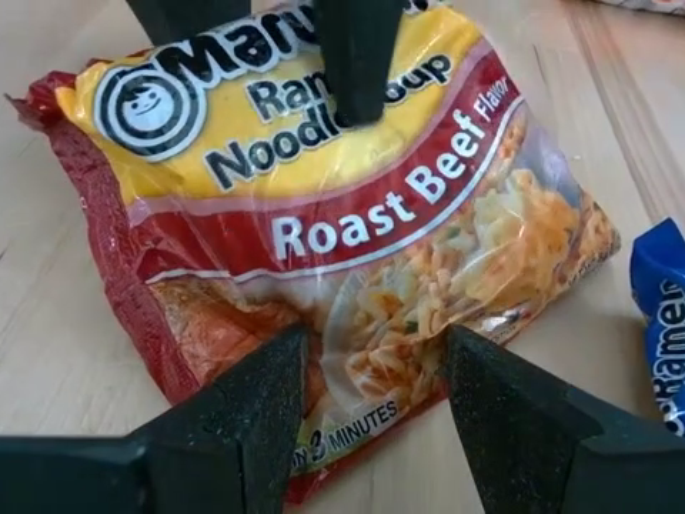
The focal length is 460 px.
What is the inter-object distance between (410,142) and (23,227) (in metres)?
0.11

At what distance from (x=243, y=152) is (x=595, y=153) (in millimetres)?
159

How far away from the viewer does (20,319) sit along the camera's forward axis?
0.11 metres

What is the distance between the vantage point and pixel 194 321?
10.5cm

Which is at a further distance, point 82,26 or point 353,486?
point 82,26

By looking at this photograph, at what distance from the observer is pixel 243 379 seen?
0.07 meters

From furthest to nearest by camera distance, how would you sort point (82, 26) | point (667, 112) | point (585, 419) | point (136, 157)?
point (667, 112)
point (82, 26)
point (136, 157)
point (585, 419)

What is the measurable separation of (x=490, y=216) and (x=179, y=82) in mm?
81

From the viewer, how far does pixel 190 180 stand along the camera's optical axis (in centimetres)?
10.0

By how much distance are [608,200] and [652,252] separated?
5.3 centimetres

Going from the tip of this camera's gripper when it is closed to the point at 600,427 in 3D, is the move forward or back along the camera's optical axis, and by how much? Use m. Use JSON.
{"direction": "back", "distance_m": 0.048}

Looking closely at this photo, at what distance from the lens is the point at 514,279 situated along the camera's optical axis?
0.388 feet

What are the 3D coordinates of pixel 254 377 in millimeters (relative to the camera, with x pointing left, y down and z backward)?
(15, 20, -76)

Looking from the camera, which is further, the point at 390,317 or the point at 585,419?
the point at 390,317

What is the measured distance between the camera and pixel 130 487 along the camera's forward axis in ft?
0.12

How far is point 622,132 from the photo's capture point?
0.685 ft

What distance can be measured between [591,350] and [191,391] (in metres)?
0.11

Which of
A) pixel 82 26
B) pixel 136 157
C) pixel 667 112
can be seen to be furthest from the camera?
pixel 667 112

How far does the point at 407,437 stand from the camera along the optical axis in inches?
4.39

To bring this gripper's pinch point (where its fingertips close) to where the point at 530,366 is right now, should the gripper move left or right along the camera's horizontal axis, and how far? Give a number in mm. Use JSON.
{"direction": "right", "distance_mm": 26}

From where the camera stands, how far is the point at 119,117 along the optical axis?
0.10 m

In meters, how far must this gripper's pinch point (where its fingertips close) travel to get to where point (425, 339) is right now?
0.01

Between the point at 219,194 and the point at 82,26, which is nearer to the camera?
the point at 219,194

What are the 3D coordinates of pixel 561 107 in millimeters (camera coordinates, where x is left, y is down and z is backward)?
(-100, -68, -214)

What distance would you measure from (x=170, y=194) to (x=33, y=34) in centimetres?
15.1

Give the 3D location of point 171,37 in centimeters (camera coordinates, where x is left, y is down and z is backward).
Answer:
(4.8, -6.1, -12.8)

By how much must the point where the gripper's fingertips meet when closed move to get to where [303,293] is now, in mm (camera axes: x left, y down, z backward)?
(16, -12, 6)
